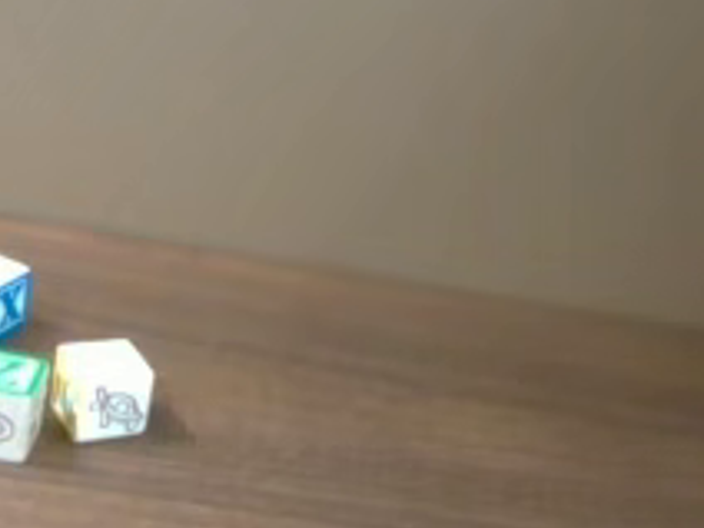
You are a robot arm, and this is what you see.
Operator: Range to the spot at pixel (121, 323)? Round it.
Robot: Estimated at 53 cm.
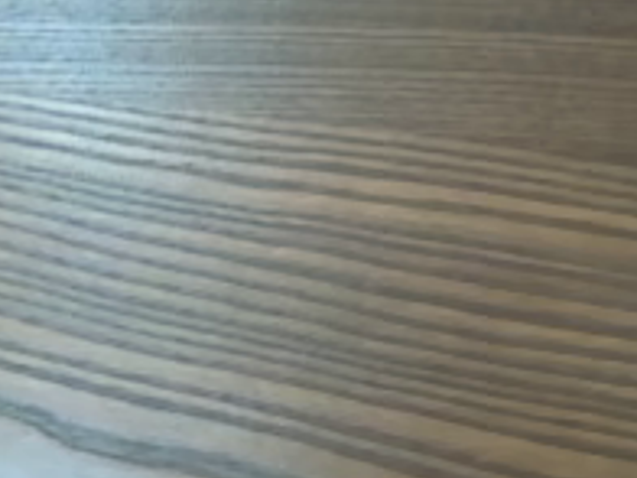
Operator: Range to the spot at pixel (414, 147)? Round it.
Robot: Estimated at 35 cm.
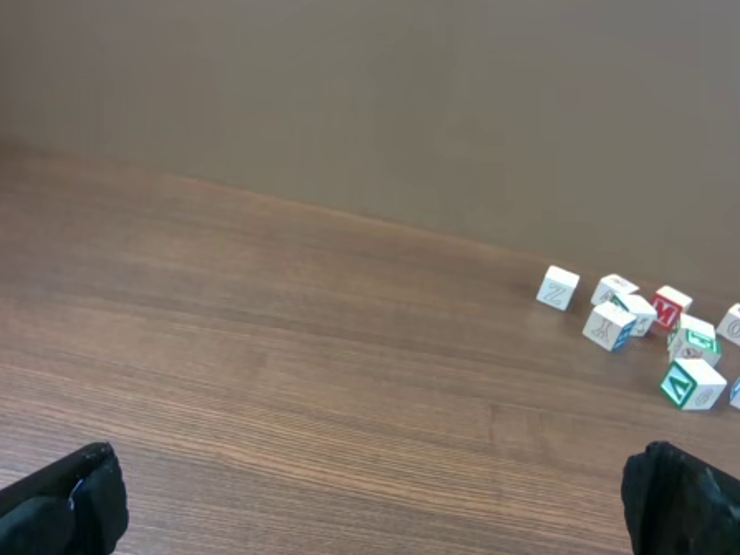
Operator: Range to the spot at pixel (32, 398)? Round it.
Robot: Estimated at 31 cm.
